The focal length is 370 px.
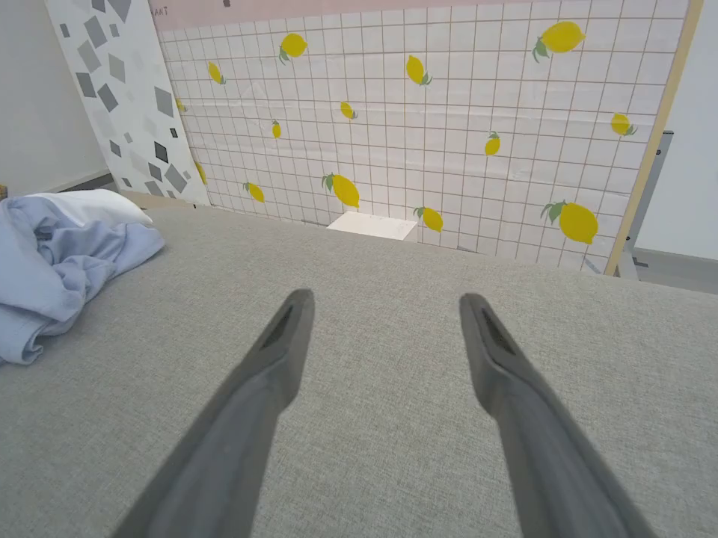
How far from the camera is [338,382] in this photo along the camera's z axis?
26.3 centimetres

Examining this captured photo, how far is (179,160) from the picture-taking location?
1.293 m

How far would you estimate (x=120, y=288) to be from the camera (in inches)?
15.42

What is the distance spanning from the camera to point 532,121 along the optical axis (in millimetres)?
737

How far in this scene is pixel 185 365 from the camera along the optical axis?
0.288 m

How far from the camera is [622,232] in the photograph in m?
0.761

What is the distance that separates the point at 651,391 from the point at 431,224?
2.487 feet

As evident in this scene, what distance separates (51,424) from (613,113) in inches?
35.58

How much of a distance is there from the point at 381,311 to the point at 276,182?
0.913 m

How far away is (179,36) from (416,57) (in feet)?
2.298

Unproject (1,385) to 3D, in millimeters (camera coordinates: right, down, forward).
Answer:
(-286, 94, 292)

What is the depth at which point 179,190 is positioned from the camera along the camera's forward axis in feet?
4.531

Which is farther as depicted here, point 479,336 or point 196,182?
point 196,182

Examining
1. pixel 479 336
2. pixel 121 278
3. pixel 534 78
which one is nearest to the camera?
pixel 479 336

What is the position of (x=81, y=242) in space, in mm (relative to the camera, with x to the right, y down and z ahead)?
(-288, -28, 386)

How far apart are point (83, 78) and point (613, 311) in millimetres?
1719

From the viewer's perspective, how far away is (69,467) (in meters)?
0.231

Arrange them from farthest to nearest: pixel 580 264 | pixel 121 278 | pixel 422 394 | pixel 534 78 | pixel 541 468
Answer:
1. pixel 580 264
2. pixel 534 78
3. pixel 121 278
4. pixel 422 394
5. pixel 541 468

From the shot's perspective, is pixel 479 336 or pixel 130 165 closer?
pixel 479 336

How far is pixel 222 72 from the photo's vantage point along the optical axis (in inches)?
40.26

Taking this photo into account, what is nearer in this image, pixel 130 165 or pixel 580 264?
pixel 580 264

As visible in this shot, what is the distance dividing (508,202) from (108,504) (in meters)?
0.855

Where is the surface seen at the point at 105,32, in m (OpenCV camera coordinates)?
(-0.798, -0.744, 1.140)
